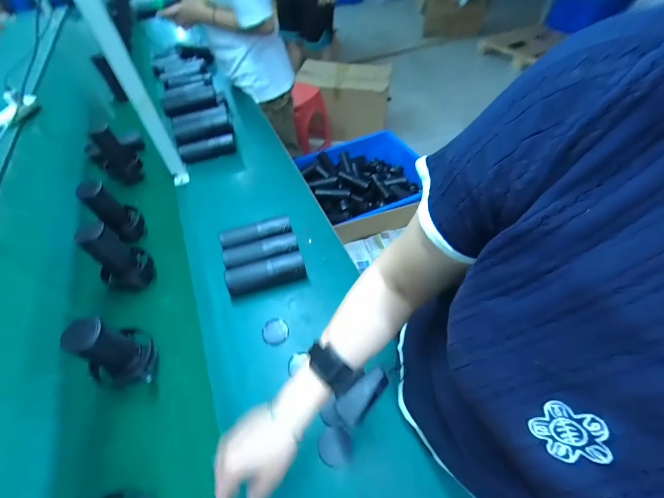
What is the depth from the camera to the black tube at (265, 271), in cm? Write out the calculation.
Edge pixels: (226, 285), (304, 263)
Real size across the line of sight ≈ 17.2 cm
Apparent size = √((304 - 226)² + (285 - 263)²) = 81 px
Focal length ≈ 310 px
Depth = focal length × real size / apparent size = 310 × 17.2 / 81 = 65.8 cm
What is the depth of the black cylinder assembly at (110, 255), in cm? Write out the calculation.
Edge pixels: (76, 234), (151, 282)
Real size across the line of sight ≈ 18.3 cm
Apparent size = √((151 - 76)² + (282 - 234)²) = 89 px
Depth = focal length × real size / apparent size = 310 × 18.3 / 89 = 63.7 cm
